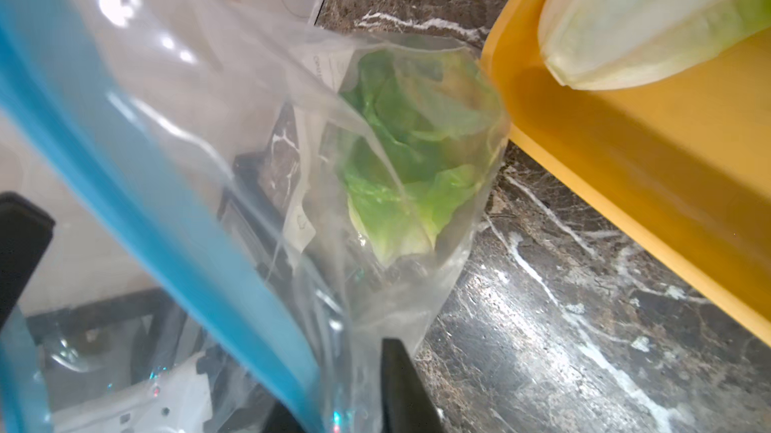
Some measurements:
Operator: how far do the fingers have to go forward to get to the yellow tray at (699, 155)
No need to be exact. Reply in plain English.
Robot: 5 inches more.
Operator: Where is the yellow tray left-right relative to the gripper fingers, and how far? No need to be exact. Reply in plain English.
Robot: Looks like 8 inches right.
